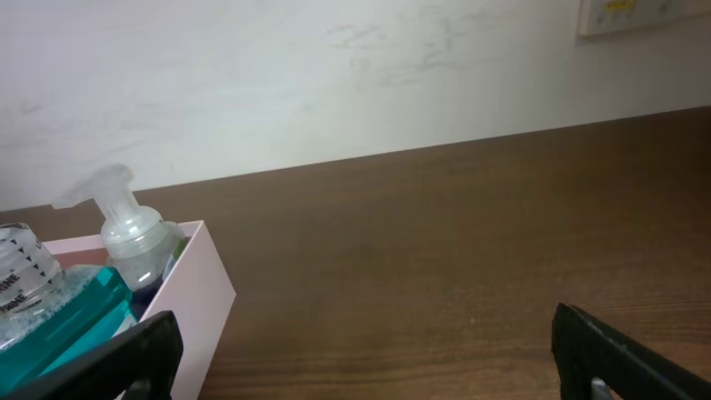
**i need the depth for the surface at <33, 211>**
653 millimetres

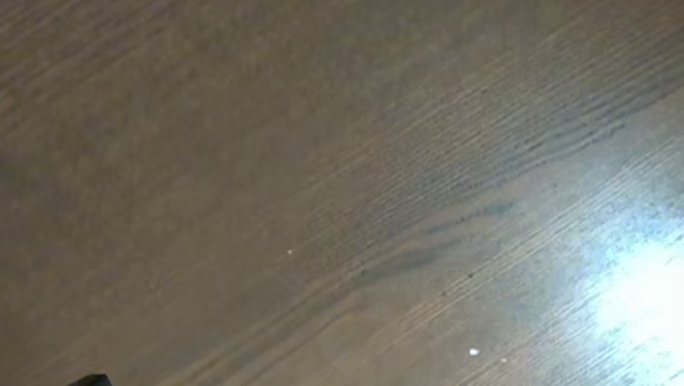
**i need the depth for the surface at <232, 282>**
330 millimetres

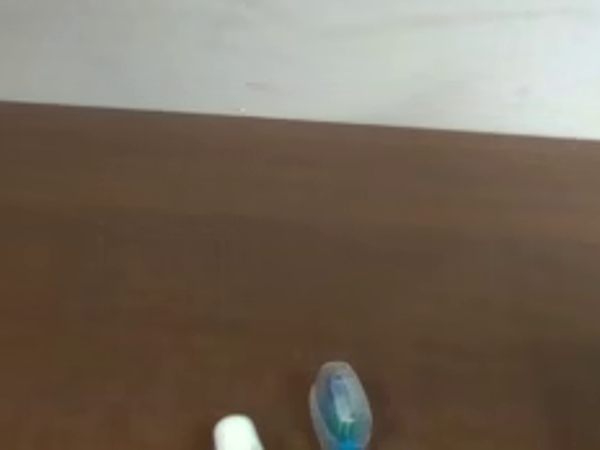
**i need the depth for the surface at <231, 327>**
406 millimetres

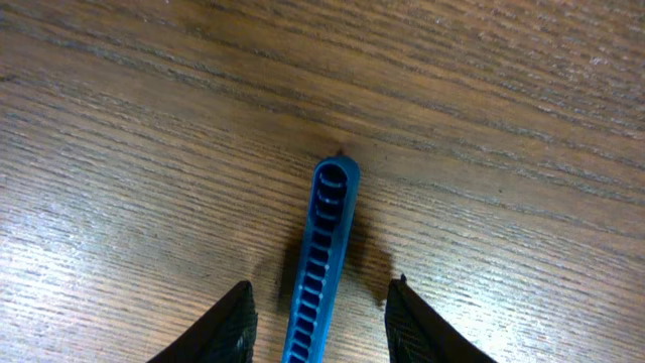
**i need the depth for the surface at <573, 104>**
88 millimetres

